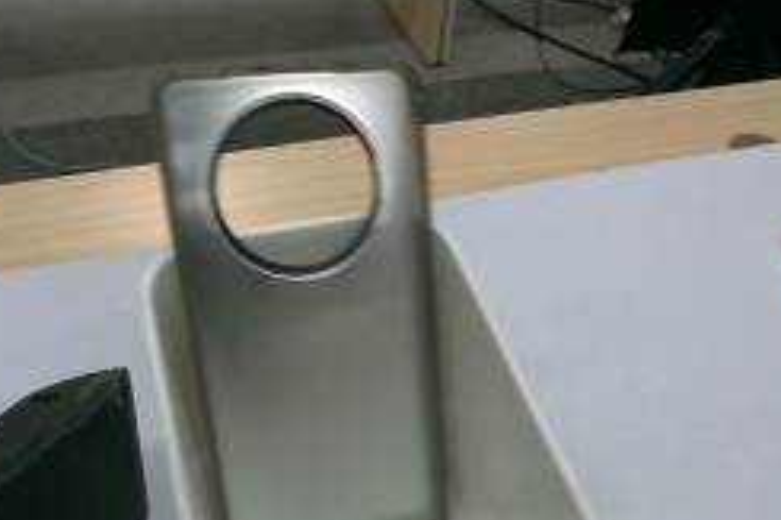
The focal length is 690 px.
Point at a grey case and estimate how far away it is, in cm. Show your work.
Pixel: (317, 390)
Endpoints: (188, 333), (432, 307)
Size in pixels = √((432 − 188)² + (333 − 307)²) = 245 px
Physical size ≈ 7.9 cm
Depth = focal length × physical size / size in pixels = 690 × 7.9 / 245 = 22.2 cm
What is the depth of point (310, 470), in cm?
23.9
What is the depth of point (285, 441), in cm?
23.4
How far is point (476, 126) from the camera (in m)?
0.48
